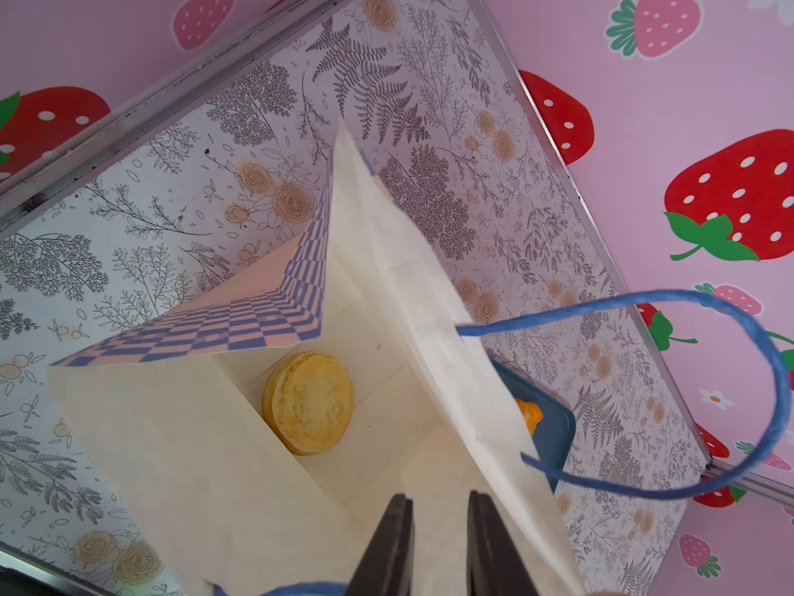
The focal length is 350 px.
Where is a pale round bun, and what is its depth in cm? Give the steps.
Position in the image: (309, 388)
Edge pixels: (279, 364), (341, 437)
Size in pixels = √((341 - 279)² + (437 - 364)²) = 96 px
True size ≈ 8.9 cm
Depth = focal length · true size / size in pixels = 350 · 8.9 / 96 = 32.4 cm
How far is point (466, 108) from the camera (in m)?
0.464
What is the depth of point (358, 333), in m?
0.409
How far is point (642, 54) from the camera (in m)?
0.405
